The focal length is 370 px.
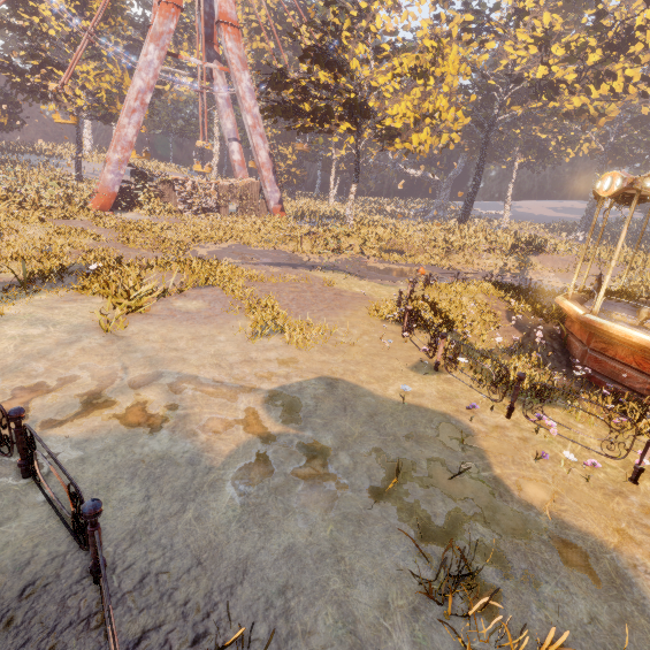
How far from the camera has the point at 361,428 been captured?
21.2 feet

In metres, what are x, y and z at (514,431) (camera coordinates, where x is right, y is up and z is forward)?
(3.49, -1.96, 6.81)

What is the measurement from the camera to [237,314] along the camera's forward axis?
10.7 m

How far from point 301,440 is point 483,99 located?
162 feet

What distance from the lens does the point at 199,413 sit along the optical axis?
6.31m

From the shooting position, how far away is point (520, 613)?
3.84 meters

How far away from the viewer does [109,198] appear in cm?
2789

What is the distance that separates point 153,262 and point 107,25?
1456 inches

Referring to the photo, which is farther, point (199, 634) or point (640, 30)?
point (640, 30)

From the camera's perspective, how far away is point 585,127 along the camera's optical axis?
125 ft

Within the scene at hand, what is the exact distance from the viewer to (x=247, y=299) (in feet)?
38.2

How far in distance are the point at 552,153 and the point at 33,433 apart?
66594 mm

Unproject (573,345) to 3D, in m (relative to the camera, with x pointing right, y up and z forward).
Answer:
(7.58, -0.62, 11.17)

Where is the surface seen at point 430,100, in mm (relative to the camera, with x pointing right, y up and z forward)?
(7230, 15346, 24504)

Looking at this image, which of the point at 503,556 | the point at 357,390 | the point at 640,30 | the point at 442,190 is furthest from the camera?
the point at 442,190

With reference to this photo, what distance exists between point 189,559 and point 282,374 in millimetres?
4185

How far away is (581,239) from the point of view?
5170cm

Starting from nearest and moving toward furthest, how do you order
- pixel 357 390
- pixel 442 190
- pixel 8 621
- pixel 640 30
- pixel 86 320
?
pixel 8 621 → pixel 357 390 → pixel 86 320 → pixel 640 30 → pixel 442 190

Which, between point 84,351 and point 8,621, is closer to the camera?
point 8,621

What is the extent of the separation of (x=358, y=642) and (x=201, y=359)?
19.1 ft

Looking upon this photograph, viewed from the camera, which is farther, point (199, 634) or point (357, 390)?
point (357, 390)

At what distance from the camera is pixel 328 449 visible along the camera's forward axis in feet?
19.2

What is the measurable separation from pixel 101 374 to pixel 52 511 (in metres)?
3.31
